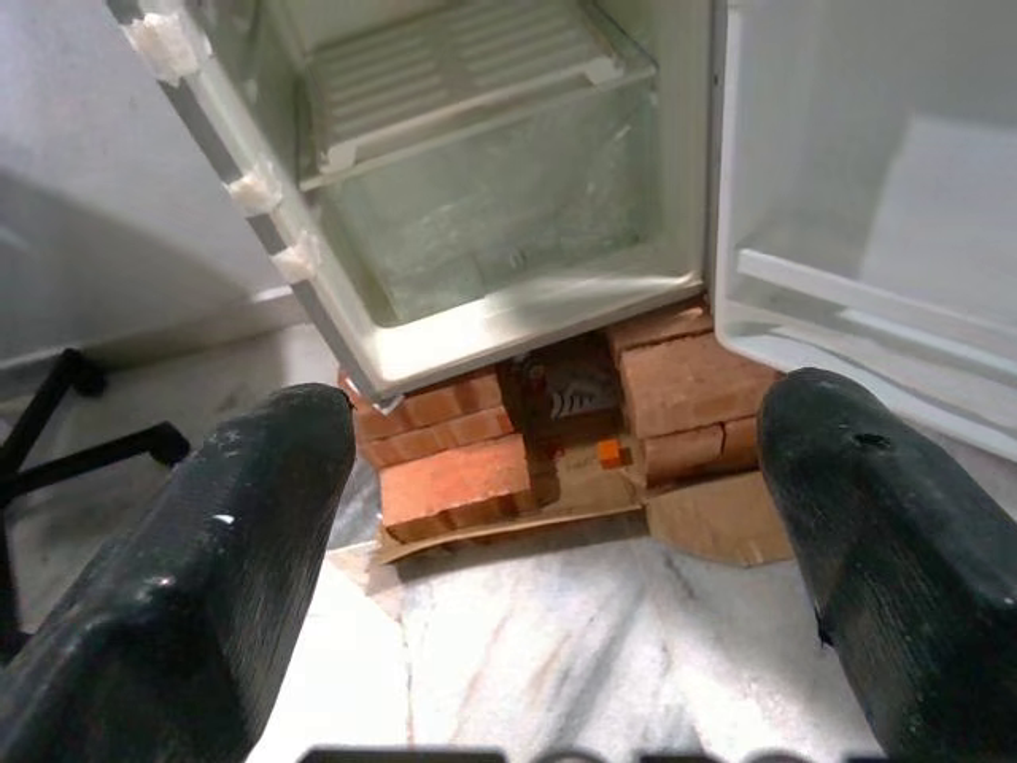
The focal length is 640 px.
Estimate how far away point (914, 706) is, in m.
0.064
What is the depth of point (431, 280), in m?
0.809
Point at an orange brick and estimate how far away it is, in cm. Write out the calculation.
Pixel: (479, 484)
Edges: (383, 507), (526, 472)
Apparent size = √((526 - 383)² + (507 - 472)²) = 147 px
Actual size ≈ 20.4 cm
Depth = focal length · actual size / apparent size = 640 · 20.4 / 147 = 88.8 cm
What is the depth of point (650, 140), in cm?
72.8
